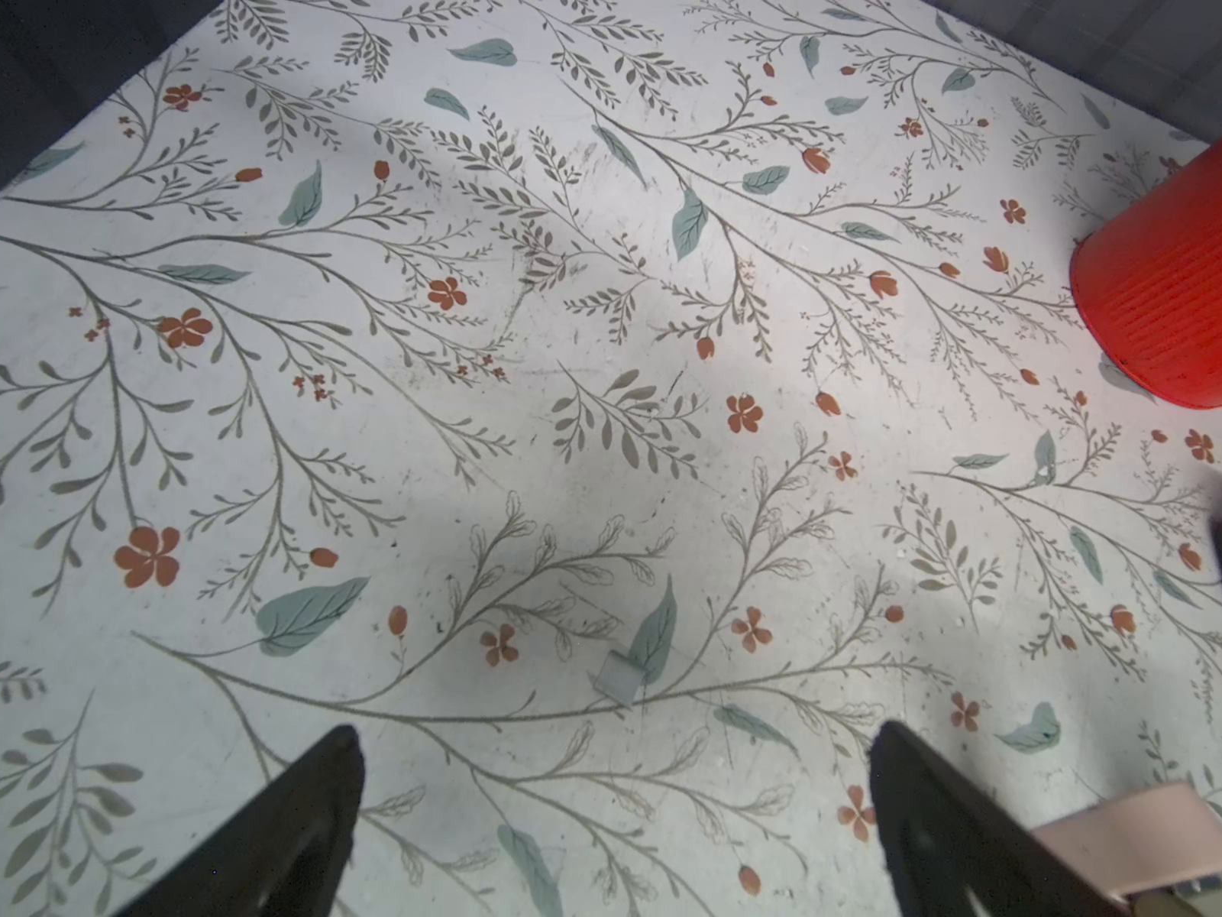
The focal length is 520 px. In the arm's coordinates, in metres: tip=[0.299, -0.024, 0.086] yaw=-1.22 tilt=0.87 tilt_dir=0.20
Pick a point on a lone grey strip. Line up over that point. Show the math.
Lone grey strip: at (616, 678)
Going straight down, the gripper lands at: (571, 728)
Error right in the picture ≈ 0.015 m
Error up in the picture ≈ 0.014 m
Picture right, in the arm's axes = (cos(yaw), sin(yaw)) = (cos(-1.22), sin(-1.22)) = (0.344, -0.939)
Picture up, in the arm's axes = (-sin(yaw), cos(yaw)) = (0.939, 0.344)
Move = error right × picture right + error up × picture up = 0.015 × (0.344, -0.939) + 0.014 × (0.939, 0.344) = (0.018, -0.009) m
Goal = tip + move = (0.299, -0.024) + (0.018, -0.009) = (0.317, -0.033) m
Length of the move = √(0.018² + (-0.009)²) = 0.02012 m
Lined up before the move (within 0.02 m)? 0.02012 ≥ 0.02, so no
